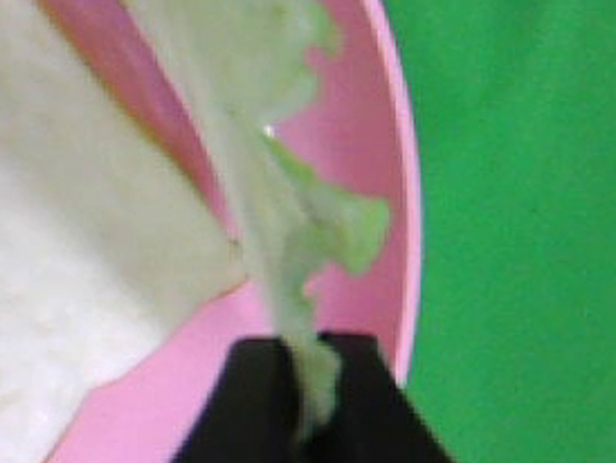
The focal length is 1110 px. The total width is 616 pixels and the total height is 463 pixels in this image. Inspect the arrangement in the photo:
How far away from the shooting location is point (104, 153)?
0.597 ft

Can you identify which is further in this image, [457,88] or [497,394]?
[497,394]

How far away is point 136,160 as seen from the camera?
18.6 cm

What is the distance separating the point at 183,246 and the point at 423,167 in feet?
0.251

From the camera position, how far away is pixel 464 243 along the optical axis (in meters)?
0.260

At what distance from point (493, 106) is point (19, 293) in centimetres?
12.7

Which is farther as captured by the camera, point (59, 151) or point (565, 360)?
point (565, 360)

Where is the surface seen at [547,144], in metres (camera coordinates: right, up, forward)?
(0.058, 0.021, 0.270)

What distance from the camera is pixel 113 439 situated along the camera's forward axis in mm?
212

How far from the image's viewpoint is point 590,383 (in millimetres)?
291

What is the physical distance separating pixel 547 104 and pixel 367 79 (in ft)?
0.258

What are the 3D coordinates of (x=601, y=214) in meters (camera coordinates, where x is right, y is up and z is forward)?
(0.074, 0.004, 0.284)

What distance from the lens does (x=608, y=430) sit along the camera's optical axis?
0.297 meters

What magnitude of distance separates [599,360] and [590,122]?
6.2 cm

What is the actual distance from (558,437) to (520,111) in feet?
0.277

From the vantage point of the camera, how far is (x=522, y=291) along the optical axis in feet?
0.895

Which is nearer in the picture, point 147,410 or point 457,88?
point 147,410

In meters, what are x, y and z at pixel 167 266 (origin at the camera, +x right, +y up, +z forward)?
(-0.024, -0.006, 0.191)

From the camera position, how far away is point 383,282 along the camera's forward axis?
8.44 inches

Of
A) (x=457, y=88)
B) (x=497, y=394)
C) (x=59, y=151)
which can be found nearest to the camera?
(x=59, y=151)

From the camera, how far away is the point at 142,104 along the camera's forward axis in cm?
19.6

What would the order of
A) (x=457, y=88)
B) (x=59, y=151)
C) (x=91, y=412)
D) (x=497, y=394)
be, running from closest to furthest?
(x=59, y=151) < (x=91, y=412) < (x=457, y=88) < (x=497, y=394)

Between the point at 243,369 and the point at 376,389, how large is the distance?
0.013 metres
